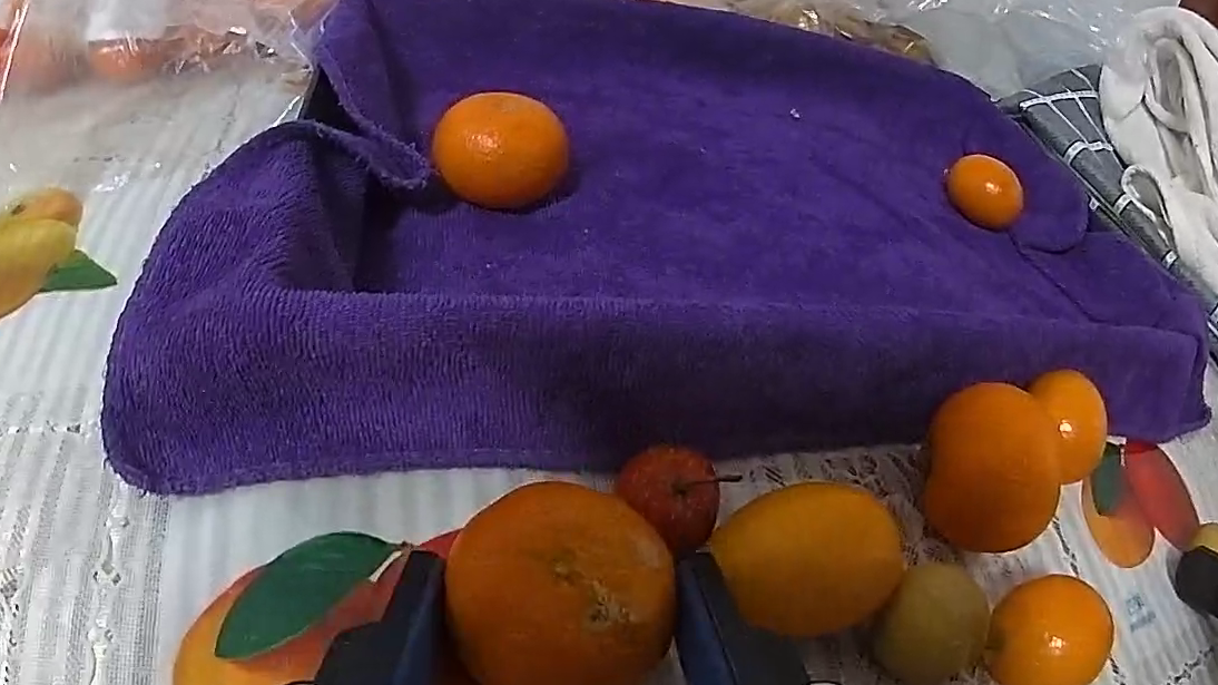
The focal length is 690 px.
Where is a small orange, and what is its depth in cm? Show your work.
Location: (500, 148)
Edges: (431, 150), (569, 150)
Span in pixels = 569 − 431 = 138 px
True span ≈ 4.0 cm
Depth = focal length × true span ÷ span in pixels = 690 × 4.0 ÷ 138 = 20.0 cm
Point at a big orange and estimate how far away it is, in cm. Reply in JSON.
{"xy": [561, 586], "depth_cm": 10.3}
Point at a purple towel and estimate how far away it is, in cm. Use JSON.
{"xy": [753, 264], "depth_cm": 20.5}
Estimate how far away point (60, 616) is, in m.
0.109
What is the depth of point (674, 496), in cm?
13.1
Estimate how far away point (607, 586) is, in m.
0.104
